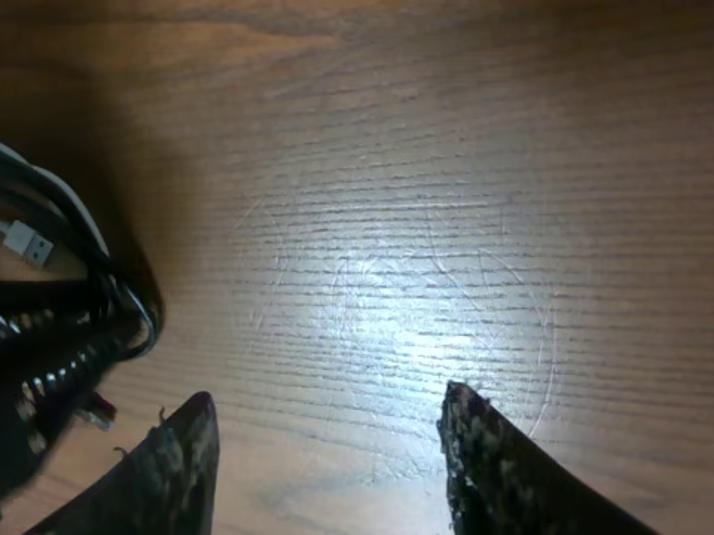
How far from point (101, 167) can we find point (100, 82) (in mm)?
36

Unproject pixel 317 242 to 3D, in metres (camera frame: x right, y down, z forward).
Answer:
(-0.016, -0.010, 0.191)

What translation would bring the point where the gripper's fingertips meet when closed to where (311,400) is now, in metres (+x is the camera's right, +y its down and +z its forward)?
(-0.014, 0.028, 0.131)

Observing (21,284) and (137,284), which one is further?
(137,284)

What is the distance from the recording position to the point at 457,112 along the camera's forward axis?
0.522ft

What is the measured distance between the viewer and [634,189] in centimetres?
15.6

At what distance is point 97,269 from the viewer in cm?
20.9

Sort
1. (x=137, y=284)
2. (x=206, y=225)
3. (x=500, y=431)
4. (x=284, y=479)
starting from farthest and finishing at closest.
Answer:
(x=284, y=479) > (x=137, y=284) > (x=206, y=225) > (x=500, y=431)

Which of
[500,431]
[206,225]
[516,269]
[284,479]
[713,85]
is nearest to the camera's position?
[500,431]

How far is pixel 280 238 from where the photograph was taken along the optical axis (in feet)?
0.637

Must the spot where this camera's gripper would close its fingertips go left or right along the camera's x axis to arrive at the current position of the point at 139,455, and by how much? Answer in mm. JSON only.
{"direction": "left", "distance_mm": 24}

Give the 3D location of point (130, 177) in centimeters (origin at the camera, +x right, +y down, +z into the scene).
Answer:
(-9.8, -3.9, 20.0)

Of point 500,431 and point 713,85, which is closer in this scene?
point 500,431

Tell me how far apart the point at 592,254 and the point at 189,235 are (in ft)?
0.512

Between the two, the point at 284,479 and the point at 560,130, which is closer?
the point at 560,130

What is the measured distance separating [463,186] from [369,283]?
5.2cm

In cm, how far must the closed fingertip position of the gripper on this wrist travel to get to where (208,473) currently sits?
2.3

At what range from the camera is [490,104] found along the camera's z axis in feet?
0.512

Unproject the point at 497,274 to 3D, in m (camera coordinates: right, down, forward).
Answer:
(0.050, 0.002, 0.179)

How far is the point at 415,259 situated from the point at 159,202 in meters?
0.111

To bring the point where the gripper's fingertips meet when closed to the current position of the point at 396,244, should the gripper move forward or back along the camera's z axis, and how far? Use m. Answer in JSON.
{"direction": "forward", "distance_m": 0.088}

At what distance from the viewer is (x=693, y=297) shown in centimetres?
16.6

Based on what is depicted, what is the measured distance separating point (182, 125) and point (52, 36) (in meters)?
0.064

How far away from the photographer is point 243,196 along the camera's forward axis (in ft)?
0.625

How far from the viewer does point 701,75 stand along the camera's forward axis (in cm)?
14.0

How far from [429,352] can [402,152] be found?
82mm

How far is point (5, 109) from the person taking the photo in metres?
0.201
